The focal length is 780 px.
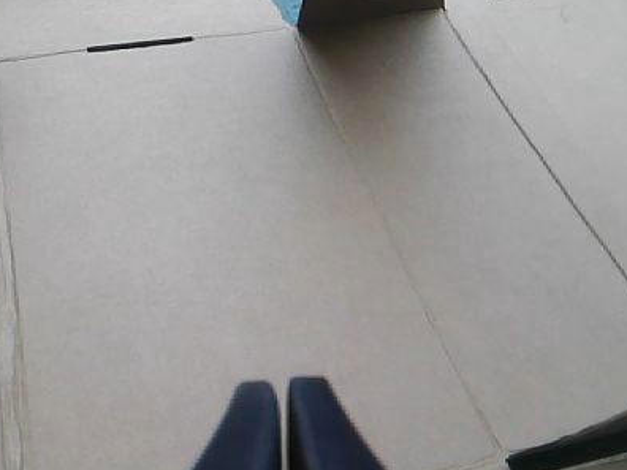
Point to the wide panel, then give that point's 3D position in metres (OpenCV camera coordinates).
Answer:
(187,239), at (-0.057, 0.002, 0.354)

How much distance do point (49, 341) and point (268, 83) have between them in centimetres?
20.0

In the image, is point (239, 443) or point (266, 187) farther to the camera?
point (266, 187)

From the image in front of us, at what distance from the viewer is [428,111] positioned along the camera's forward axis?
0.444m

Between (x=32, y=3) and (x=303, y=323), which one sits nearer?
(x=303, y=323)

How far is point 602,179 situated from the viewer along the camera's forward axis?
0.425 m

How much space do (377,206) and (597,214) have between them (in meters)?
0.114

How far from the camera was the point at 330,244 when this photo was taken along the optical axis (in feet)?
1.196

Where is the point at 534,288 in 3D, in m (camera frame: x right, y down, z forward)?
(0.101, 0.025, 0.366)

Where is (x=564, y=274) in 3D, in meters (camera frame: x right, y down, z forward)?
(0.117, 0.019, 0.375)

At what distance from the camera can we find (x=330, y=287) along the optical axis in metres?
0.348

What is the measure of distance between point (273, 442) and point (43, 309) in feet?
0.807

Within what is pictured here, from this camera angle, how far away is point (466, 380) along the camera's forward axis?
12.84 inches

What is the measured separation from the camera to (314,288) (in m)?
0.346

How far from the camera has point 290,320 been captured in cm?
33.3

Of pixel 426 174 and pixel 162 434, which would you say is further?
pixel 426 174

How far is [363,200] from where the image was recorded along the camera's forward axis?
1.273 ft
